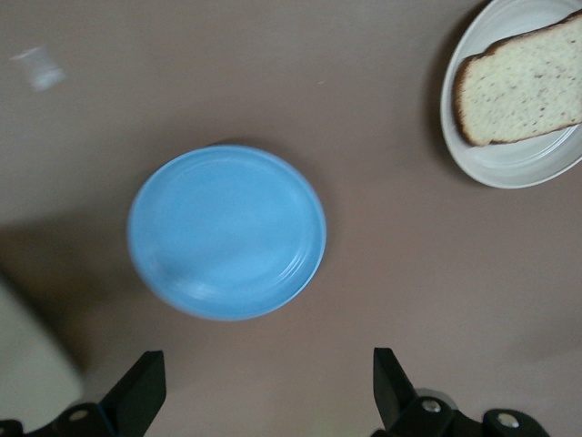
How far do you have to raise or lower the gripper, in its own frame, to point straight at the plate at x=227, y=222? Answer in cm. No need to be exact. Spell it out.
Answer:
up by four centimetres
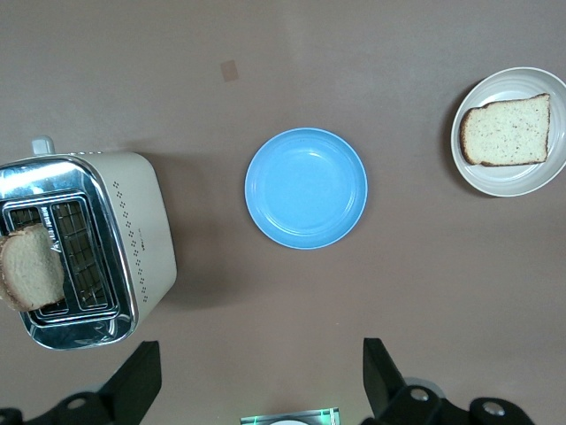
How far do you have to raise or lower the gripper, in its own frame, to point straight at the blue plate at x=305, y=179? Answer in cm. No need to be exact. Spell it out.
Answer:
up by nine centimetres
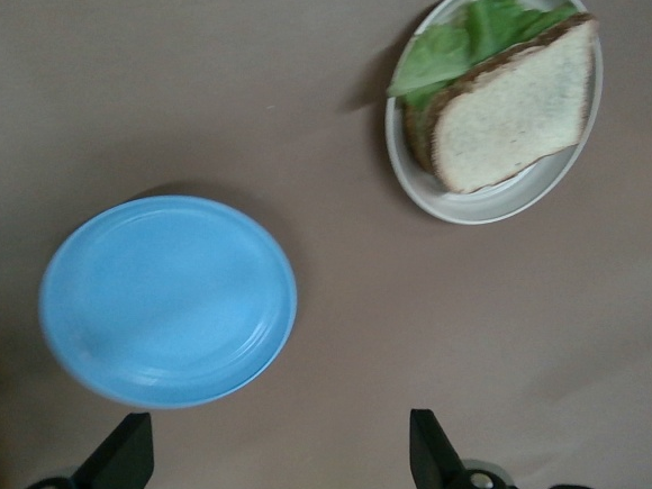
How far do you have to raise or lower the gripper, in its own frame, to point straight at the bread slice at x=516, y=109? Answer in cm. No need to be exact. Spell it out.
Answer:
up by sixteen centimetres
